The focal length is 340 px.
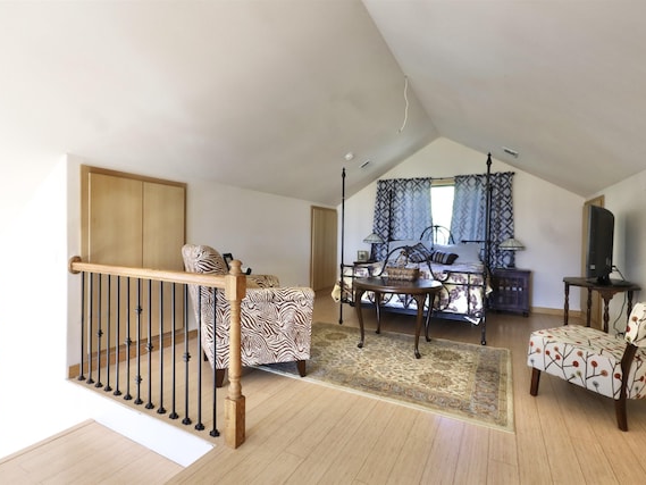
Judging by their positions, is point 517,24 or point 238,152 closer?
point 517,24

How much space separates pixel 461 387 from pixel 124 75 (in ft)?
10.6

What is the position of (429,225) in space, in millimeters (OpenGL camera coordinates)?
(1825, 292, -5831)

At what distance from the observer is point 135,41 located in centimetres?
201

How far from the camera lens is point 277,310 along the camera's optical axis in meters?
2.57

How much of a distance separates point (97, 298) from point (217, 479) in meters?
2.03

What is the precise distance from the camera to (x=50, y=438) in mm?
2196

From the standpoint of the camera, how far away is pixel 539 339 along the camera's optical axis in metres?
2.41

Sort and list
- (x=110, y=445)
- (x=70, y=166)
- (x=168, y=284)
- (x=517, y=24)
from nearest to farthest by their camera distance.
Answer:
(x=517, y=24), (x=110, y=445), (x=70, y=166), (x=168, y=284)

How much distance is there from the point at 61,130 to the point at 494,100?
11.3ft

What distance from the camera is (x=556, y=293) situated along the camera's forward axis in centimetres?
512

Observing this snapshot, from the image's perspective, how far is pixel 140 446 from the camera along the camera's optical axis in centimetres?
216

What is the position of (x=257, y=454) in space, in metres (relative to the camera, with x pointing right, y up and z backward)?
(-0.35, -1.11, -1.75)

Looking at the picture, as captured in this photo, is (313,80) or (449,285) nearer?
(313,80)

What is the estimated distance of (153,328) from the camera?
332 cm

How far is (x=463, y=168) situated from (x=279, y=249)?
3.31 metres

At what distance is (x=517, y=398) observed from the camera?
2.41 meters

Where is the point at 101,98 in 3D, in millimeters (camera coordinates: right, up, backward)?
(-1533, 997, -2277)

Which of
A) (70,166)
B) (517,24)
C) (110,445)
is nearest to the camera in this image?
(517,24)

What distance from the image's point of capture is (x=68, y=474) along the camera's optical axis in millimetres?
1906

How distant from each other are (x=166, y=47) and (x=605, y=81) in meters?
2.64

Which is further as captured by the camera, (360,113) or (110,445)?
(360,113)

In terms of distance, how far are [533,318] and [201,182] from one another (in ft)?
15.6
